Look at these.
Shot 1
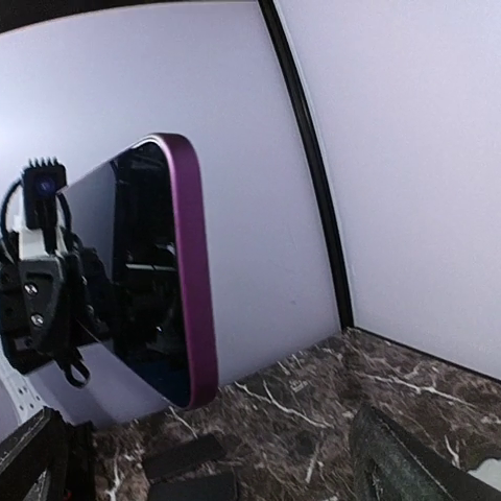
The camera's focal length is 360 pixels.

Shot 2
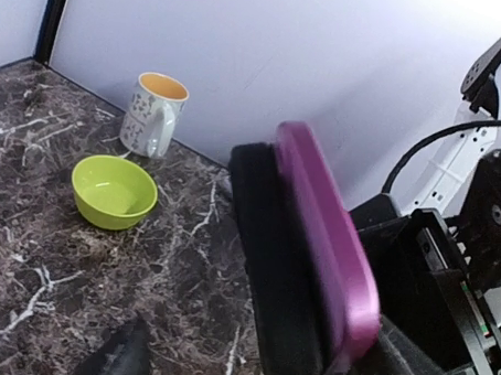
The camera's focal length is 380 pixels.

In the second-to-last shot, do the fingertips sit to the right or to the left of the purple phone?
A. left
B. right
B.
